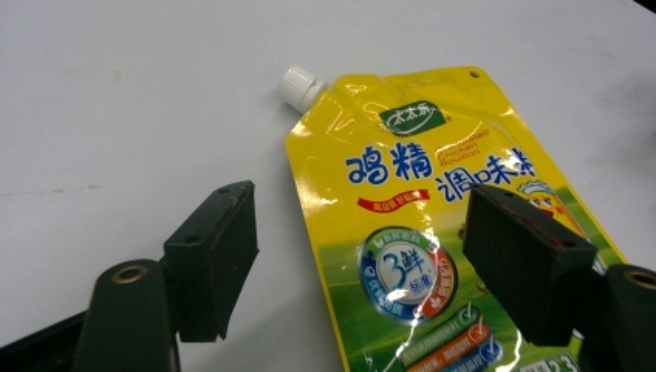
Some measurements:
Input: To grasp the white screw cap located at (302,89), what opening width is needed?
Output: 2.2 centimetres.
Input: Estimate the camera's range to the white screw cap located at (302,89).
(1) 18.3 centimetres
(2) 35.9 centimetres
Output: (1) 18.3 centimetres
